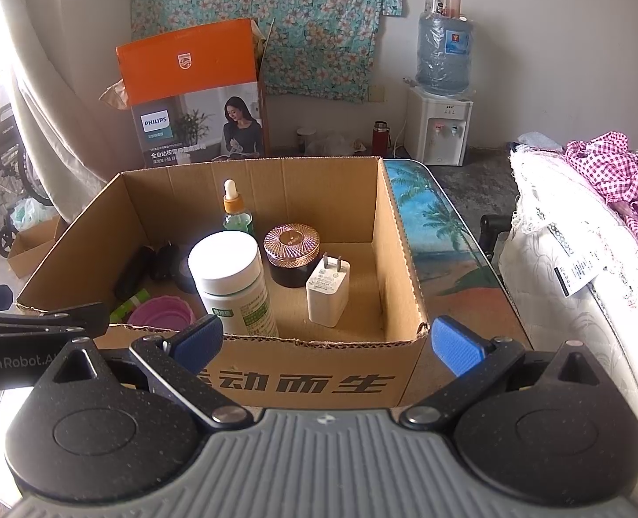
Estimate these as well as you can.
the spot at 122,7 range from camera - 105.6 cm
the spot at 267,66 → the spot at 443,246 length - 146.3 cm
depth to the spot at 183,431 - 5.1 cm
